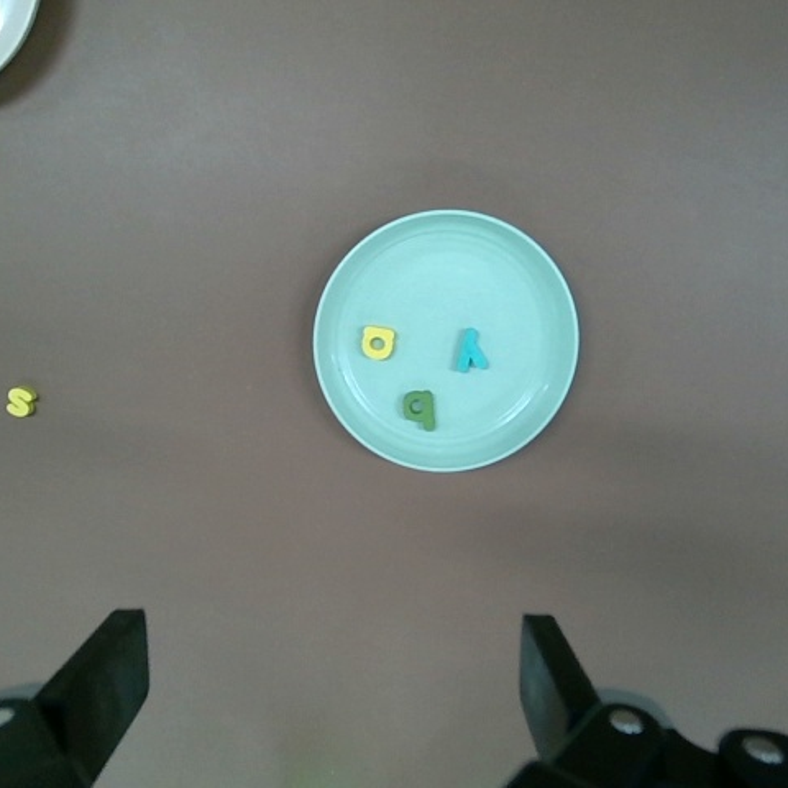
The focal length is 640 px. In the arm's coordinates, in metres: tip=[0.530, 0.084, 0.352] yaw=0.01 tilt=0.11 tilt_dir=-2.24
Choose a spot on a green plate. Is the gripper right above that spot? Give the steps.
Green plate: at (509, 279)
Where the gripper would land: (394, 383)
Error right in the image ≈ 0.088 m
Error up in the image ≈ 0.081 m
Image right, in the arm's axes = (cos(yaw), sin(yaw)) = (cos(0.01), sin(0.01)) = (1.000, 0.010)
Image up, in the arm's axes = (-sin(yaw), cos(yaw)) = (-0.010, 1.000)
Move = error right × image right + error up × image up = 0.088 × (1.000, 0.010) + 0.081 × (-0.010, 1.000) = (0.087, 0.082) m
Goal = tip + move = (0.530, 0.084) + (0.087, 0.082) = (0.617, 0.166) m
Length of the move = √(0.087² + 0.082²) = 0.120 m
Lined up (within 0.02 m)? 0.120 ≥ 0.02, so no
